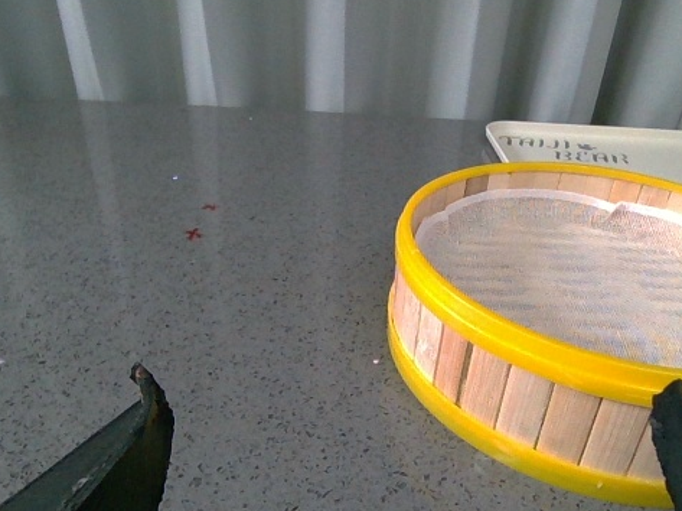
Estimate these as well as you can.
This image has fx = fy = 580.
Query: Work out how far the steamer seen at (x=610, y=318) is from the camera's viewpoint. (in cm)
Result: 29.2
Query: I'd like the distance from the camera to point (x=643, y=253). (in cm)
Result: 35.3
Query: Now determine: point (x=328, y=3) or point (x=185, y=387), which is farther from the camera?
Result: point (x=328, y=3)
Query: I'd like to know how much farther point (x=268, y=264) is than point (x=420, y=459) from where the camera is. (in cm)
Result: 14.4
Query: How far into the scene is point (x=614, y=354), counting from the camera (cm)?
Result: 26.6
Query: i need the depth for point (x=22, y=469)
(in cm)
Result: 23.1
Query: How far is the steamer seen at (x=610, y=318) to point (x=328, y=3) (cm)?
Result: 50.6
